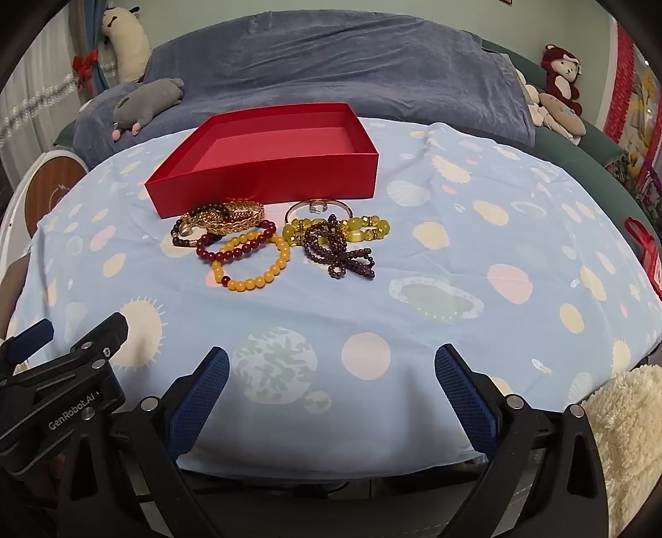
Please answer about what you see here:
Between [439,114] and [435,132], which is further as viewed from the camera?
[439,114]

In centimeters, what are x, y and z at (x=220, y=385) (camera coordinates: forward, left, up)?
(10.1, 5.1, -4.9)

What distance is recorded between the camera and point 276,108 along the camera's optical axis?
35.9 centimetres

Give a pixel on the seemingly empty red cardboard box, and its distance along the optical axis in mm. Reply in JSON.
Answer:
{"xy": [269, 166], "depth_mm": 213}

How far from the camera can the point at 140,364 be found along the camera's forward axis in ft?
0.45

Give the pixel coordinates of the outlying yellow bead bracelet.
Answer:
(248,265)

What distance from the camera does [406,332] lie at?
158 millimetres

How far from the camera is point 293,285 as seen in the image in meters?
0.18

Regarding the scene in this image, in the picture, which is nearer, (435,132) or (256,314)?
(256,314)

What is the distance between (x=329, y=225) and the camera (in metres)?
0.20

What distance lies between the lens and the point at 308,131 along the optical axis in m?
0.38

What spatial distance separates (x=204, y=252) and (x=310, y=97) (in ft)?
2.94

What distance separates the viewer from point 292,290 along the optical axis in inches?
7.05

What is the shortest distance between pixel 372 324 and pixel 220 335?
0.10 m

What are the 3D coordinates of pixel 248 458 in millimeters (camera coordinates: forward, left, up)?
(109, 45, -98)

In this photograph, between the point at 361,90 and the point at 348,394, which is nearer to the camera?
the point at 348,394

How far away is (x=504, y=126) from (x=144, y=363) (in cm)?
135.6

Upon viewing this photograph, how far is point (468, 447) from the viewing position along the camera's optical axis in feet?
0.36

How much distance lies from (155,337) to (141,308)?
0.04 metres
